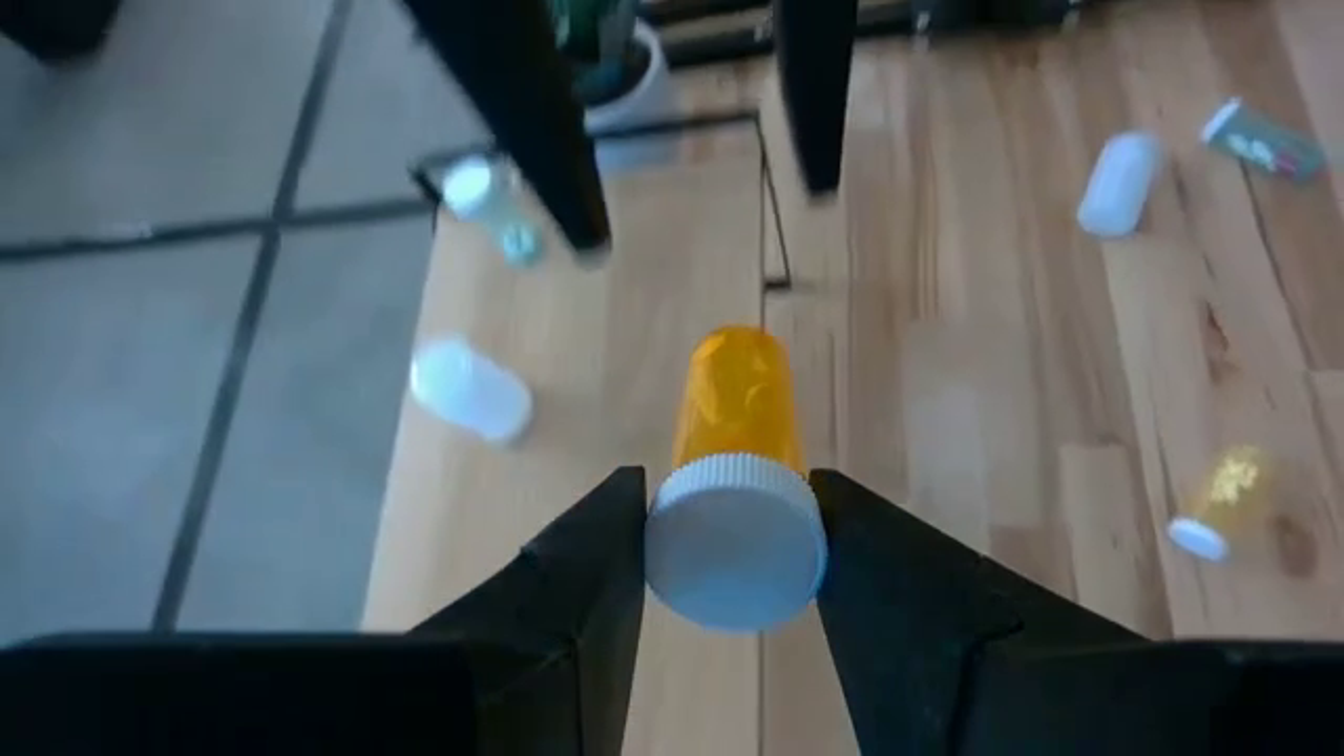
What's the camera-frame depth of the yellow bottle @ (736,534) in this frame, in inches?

3.5 in

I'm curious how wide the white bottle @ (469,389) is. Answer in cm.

3.3 cm

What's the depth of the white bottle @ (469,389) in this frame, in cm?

30.1 cm

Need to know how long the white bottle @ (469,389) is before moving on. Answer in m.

0.063 m

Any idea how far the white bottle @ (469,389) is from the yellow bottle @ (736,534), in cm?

23.4 cm

